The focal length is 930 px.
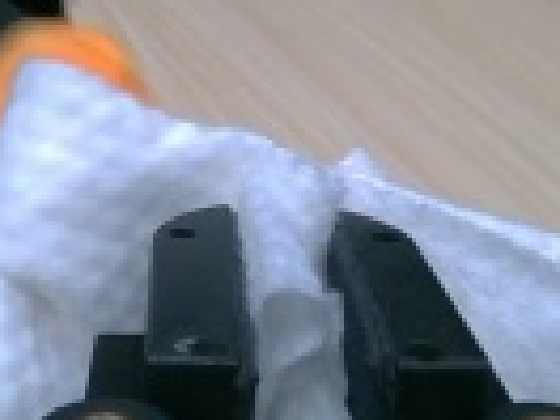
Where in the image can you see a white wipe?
(294, 277)

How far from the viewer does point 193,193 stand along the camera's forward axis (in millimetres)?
102

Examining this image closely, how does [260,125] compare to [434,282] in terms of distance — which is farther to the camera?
[260,125]

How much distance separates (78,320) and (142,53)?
0.979ft

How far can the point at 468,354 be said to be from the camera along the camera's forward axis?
0.248 ft

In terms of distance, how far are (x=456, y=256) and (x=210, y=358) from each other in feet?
0.16

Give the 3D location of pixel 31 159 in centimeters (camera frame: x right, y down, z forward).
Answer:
(-2.6, -0.5, 9.5)

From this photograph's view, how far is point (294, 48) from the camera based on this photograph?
40.7 centimetres

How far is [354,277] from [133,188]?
0.084 ft

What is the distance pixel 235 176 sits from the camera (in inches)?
4.12

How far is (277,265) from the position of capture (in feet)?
0.32

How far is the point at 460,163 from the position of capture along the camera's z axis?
36.7 centimetres

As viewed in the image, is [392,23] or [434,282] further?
[392,23]

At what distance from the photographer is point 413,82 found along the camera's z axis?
40.6cm

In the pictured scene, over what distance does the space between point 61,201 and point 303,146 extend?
26.2cm

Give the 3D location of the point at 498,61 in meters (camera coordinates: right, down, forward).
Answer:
(0.099, -0.068, 0.436)

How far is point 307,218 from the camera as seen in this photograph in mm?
104
